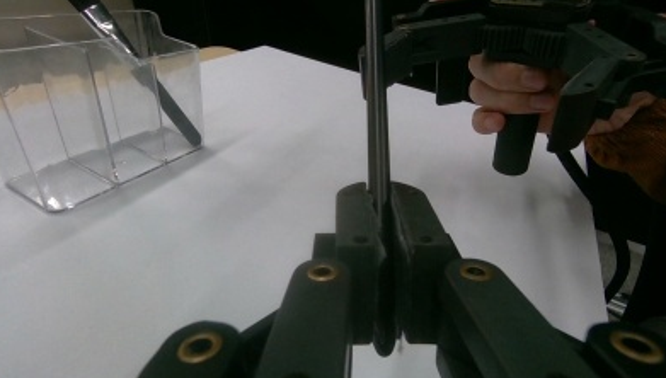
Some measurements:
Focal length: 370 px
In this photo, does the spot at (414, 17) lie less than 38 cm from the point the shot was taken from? yes
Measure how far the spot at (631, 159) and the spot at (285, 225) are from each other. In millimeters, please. About 248 mm.
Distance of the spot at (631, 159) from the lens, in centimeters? It's roughly 25.4 cm from the lens.
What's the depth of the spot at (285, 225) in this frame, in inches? Close to 10.1 in.
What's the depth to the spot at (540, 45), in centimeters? Somewhere near 17.9 cm.
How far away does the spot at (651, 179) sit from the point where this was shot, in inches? Close to 10.0 in.
